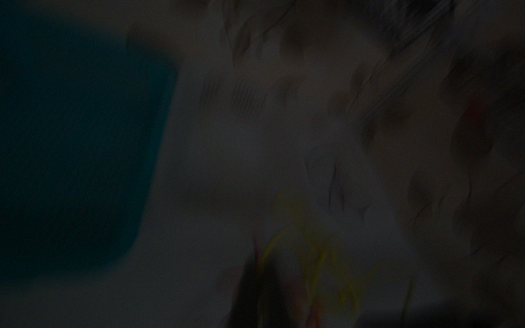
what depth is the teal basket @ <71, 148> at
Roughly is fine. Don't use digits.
Twenty-nine centimetres
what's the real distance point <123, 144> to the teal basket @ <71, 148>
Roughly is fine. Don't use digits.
Seven centimetres
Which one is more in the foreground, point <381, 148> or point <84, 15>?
Point <84, 15>
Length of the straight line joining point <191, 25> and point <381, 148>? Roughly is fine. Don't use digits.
Seventy-five centimetres
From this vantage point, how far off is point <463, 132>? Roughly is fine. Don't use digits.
Fifty-four centimetres
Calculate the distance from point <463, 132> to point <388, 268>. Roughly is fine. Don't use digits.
Forty-four centimetres
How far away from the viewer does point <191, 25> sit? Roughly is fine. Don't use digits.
Thirty-six centimetres
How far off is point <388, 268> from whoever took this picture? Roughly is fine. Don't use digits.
Forty-six centimetres
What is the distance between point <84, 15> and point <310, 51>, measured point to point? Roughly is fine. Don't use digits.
Forty-five centimetres
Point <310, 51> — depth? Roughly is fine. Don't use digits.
Forty-seven centimetres
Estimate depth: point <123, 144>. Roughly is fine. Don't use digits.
Thirty-three centimetres
